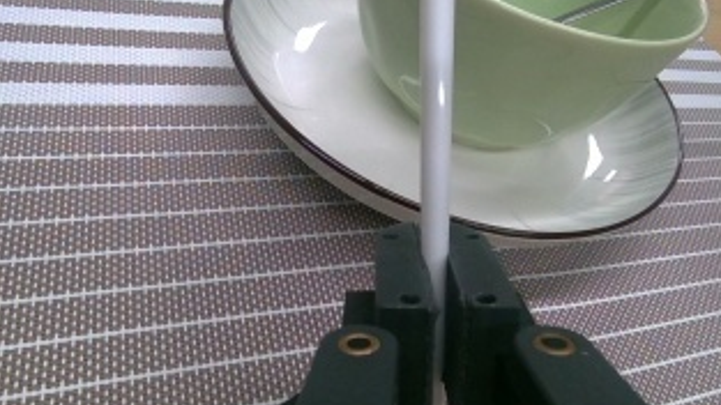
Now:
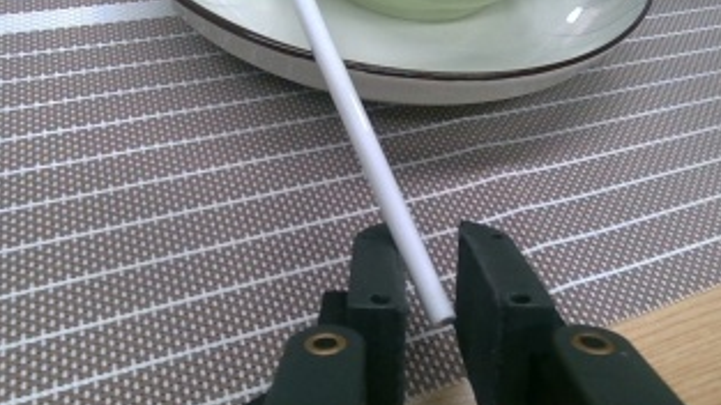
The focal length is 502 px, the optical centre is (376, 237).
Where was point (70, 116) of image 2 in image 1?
[150, 198]
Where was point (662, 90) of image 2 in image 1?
[672, 239]
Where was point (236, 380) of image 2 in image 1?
out of view
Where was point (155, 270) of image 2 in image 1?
[217, 367]
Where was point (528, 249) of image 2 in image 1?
hidden
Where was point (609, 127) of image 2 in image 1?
[623, 271]
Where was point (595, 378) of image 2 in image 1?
on the gripper
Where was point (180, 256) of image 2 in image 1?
[241, 356]
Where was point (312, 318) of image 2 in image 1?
out of view
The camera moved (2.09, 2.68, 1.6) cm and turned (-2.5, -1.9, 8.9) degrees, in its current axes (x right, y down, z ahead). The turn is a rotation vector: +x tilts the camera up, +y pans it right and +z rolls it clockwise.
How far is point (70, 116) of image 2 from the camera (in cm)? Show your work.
Match in image 1: (150, 198)
Lens distortion: small
Without the rotation = (150, 198) rotated by (2.5, 1.9, -8.9) degrees = (164, 211)
Parallax in y = 211 − 116 = 95 px
Pixels from centre = 211 − 237 = -26 px
Depth = (focal length × move down − pixels from centre × move ahead) / parallax = (502 × 2.68 − (-26) × 1.6) / 95 = (1345.36 − (-41.6)) / 95 = 1386.96 / 95 = 14.6 cm
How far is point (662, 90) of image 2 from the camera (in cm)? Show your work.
Match in image 1: (672, 239)
Lens distortion: small
Without the rotation = (672, 239) rotated by (2.5, 1.9, -8.9) degrees = (691, 169)
Parallax in y = 169 − 90 = 79 px
Pixels from centre = 169 − 237 = -68 px
Depth = (focal length × move down − pixels from centre × move ahead) / parallax = (502 × 2.68 − (-68) × 1.6) / 79 = (1345.36 − (-108.8)) / 79 = 1454.16 / 79 = 18.4 cm
